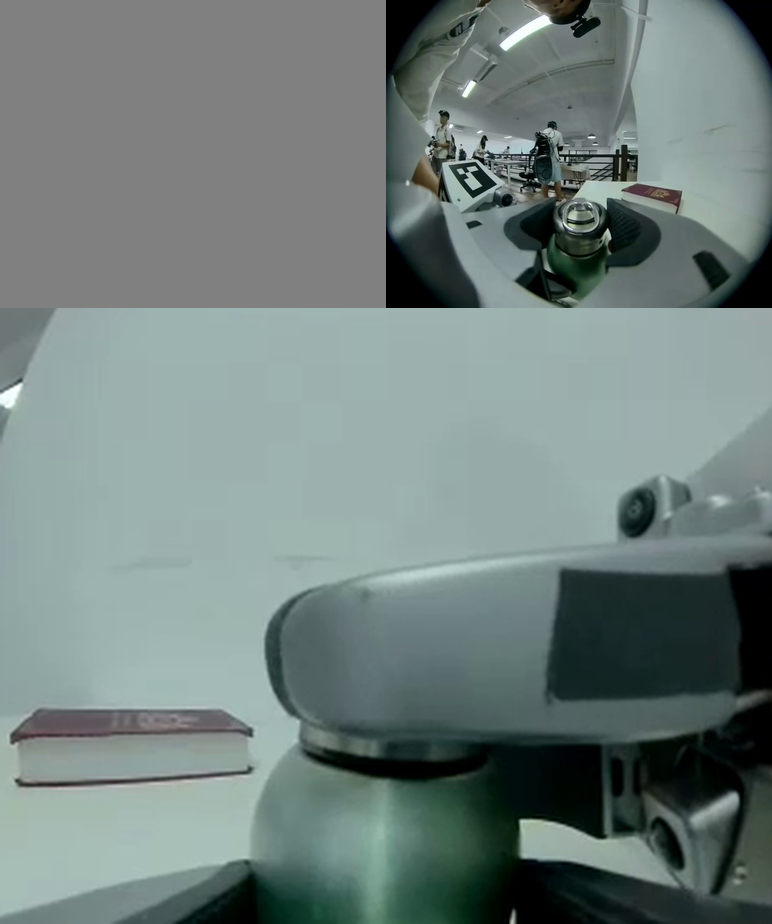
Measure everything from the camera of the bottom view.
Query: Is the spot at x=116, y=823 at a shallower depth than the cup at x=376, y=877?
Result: no
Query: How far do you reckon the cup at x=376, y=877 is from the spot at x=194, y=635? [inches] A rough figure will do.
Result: 27 in
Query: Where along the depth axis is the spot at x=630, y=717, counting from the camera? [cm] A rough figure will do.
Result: 4 cm
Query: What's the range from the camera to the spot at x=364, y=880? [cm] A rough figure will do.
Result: 6 cm
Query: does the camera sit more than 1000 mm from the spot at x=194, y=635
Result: no
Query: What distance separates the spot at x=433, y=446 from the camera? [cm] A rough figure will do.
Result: 66 cm
